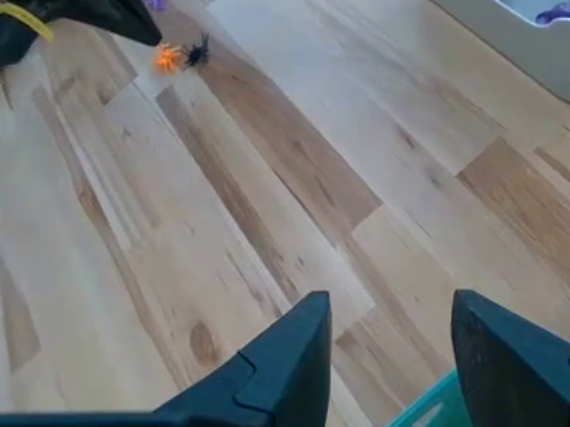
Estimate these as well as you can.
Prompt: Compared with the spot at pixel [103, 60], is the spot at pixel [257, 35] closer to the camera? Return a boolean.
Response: true

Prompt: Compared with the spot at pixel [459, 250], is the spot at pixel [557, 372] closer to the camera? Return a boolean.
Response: true

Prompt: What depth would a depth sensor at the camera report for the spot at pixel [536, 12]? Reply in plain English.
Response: Relative to the camera, the spot at pixel [536, 12] sits at a depth of 306 mm.

